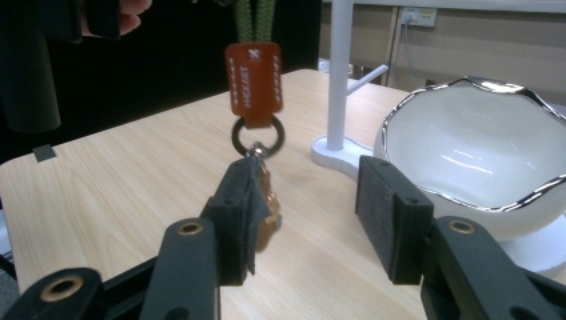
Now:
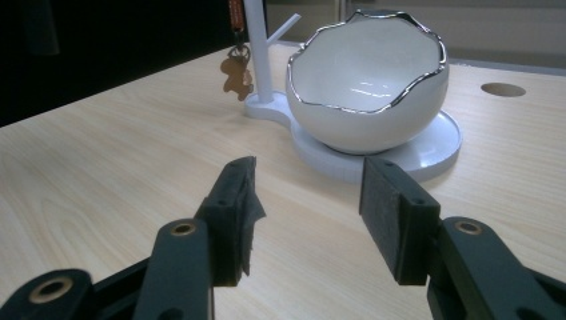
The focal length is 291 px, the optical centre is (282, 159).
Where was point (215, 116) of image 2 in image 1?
[279, 157]
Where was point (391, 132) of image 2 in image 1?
[506, 231]
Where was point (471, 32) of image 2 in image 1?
[539, 73]
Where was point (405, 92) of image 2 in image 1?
[537, 194]
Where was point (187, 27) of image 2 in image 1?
hidden
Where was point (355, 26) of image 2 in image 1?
[460, 92]
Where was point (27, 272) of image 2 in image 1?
out of view
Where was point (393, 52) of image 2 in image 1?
[500, 126]
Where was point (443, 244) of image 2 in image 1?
on the gripper
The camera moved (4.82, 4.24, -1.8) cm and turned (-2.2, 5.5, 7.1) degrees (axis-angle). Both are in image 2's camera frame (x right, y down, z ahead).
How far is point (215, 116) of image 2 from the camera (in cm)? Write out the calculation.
Match in image 1: (279, 157)
Lens distortion: small
With the camera's turn undone = (279, 157) rotated by (2.2, -5.5, -7.1) degrees = (250, 148)
Disparity in x = 250 − 215 = 35 px
Pixels from centre = 250 − 282 = -32 px
Depth = (focal length × move right − pixels from centre × move ahead) ÷ disparity = (291 × 4.82 − (-32) × (-1.8)) ÷ 35 = (1402.62 − 57.6) ÷ 35 = 1345.02 ÷ 35 = 38.4 cm
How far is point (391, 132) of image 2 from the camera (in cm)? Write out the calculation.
Match in image 1: (506, 231)
Lens distortion: small
With the camera's turn undone = (506, 231) rotated by (2.2, -5.5, -7.1) degrees = (469, 191)
Disparity in x = 469 − 391 = 78 px
Pixels from centre = 469 − 282 = 187 px
Depth = (focal length × move right − pixels from centre × move ahead) ÷ disparity = (291 × 4.82 − 187 × (-1.8)) ÷ 78 = (1402.62 − (-336.6)) ÷ 78 = 1739.22 ÷ 78 = 22.3 cm
